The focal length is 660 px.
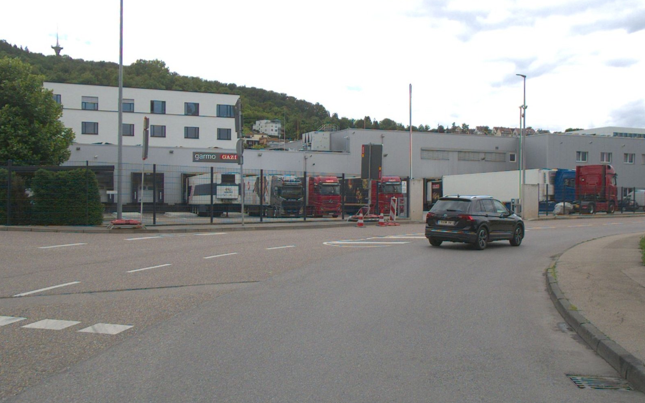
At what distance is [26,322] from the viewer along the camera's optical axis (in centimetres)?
757

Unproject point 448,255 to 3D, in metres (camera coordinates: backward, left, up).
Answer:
(-17.88, -3.44, -1.39)

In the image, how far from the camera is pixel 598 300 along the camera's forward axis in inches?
383

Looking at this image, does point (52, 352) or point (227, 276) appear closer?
point (52, 352)

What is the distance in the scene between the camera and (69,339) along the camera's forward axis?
6.81 m

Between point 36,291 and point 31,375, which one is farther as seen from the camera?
point 36,291

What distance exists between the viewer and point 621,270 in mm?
13714

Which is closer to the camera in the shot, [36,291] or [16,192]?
[36,291]

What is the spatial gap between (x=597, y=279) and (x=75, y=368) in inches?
386

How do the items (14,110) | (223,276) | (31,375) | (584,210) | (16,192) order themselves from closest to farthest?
(31,375), (223,276), (16,192), (14,110), (584,210)

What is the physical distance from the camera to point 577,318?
8.60 metres

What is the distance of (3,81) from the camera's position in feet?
121

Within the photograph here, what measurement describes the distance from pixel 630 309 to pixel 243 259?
847cm

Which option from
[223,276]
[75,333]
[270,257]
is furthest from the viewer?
[270,257]

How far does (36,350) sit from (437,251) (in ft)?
47.1

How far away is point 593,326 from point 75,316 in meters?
6.29

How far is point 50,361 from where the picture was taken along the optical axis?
19.6 ft

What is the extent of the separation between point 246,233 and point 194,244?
4.83 metres

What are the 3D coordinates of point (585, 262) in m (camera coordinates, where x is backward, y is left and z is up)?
(-15.42, -6.18, -1.36)

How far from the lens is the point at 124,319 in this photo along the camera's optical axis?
26.1ft

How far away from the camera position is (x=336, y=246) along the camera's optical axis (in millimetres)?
19424

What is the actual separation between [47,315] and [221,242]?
1115 centimetres

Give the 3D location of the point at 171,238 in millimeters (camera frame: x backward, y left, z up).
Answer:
(-19869, 4574, -1050)
